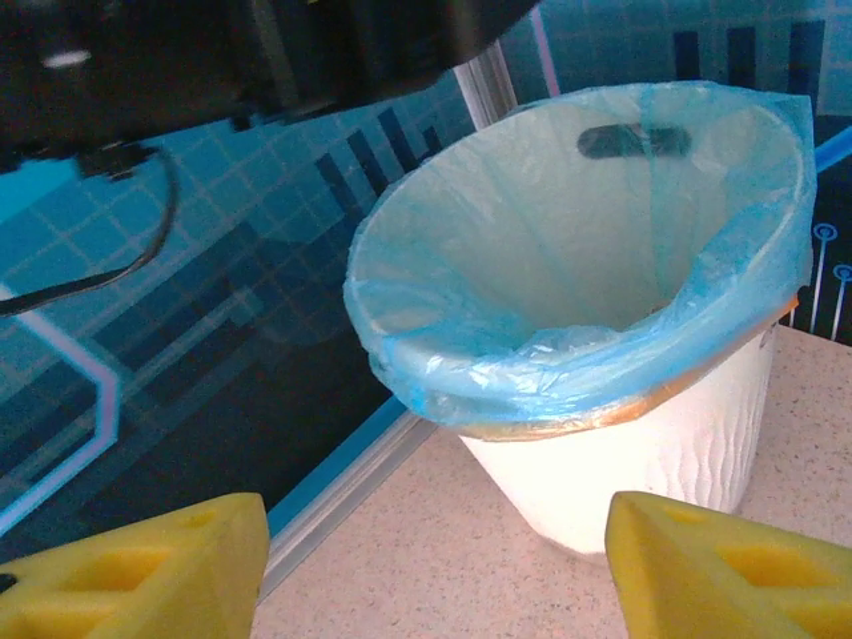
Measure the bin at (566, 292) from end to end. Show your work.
Physical size: about 35.2 cm
Endpoints: (564, 546), (587, 90)
Apparent size = sqrt((587 - 564)^2 + (546 - 90)^2) = 457 px
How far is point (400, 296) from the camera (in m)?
0.303
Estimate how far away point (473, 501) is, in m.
0.529
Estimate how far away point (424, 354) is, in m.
0.257
